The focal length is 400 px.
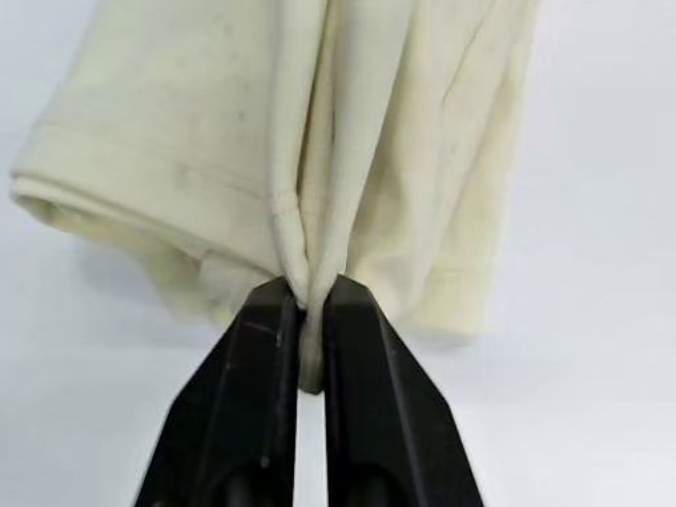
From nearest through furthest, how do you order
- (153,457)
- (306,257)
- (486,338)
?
1. (153,457)
2. (306,257)
3. (486,338)

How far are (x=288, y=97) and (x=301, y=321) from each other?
51 mm

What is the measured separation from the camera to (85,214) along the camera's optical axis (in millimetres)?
116

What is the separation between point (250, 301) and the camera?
0.075 m

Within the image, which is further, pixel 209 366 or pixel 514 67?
pixel 514 67

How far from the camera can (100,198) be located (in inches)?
4.33

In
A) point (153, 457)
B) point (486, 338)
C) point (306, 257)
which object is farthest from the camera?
point (486, 338)

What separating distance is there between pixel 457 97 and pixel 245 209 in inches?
3.04

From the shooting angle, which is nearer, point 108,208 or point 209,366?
point 209,366

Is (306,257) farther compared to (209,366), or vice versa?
(306,257)

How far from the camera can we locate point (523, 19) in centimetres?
14.4

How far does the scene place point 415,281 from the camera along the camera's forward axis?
11.9 centimetres

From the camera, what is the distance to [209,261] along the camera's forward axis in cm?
10.5

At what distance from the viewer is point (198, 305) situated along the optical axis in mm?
133

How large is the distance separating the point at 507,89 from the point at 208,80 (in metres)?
0.098

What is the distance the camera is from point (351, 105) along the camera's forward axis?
98mm

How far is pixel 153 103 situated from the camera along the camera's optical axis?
0.394 feet

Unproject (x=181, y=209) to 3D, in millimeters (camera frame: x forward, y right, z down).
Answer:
(106, -42, -12)

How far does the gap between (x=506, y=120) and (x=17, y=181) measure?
0.154 m

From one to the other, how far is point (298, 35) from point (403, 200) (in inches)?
1.90

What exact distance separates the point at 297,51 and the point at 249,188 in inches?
1.32

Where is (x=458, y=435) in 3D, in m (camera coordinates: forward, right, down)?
(0.060, 0.017, 0.027)

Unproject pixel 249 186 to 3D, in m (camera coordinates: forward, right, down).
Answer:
(0.100, -0.022, -0.017)
